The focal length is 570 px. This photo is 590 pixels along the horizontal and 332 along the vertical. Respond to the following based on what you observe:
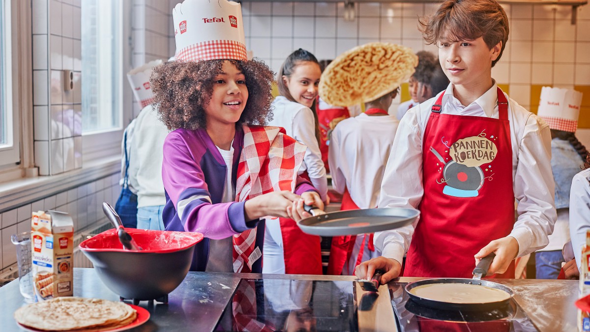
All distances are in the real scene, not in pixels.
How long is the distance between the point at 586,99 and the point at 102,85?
143 inches

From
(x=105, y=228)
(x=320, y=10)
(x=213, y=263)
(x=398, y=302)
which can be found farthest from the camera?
(x=320, y=10)

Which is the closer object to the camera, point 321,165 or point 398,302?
point 398,302

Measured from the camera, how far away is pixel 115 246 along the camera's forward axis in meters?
1.32

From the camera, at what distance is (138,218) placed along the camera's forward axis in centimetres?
271

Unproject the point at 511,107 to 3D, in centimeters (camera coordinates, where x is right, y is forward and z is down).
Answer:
(63, 165, -17)

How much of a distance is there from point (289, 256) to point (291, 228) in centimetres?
14

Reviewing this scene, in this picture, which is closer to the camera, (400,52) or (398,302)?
(398,302)

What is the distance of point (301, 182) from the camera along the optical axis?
1.63m

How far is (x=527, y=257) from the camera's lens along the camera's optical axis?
2.78 meters

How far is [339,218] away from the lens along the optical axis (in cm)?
120

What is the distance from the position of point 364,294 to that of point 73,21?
214 cm

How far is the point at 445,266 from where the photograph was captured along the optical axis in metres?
1.67

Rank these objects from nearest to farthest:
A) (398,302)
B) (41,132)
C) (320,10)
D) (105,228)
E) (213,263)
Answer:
(398,302), (213,263), (41,132), (105,228), (320,10)

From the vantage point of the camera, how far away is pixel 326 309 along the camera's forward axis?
118cm

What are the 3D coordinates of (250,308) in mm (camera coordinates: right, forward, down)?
(-95, 1193, 299)

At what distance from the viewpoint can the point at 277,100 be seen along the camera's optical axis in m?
2.96

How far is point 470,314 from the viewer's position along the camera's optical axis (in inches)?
45.3

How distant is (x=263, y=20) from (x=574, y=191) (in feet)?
11.4

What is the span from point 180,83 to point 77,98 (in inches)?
54.8

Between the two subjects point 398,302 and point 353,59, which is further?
point 353,59

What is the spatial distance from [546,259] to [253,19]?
2.98 metres

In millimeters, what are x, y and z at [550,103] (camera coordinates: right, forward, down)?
(1430, 3178, -352)
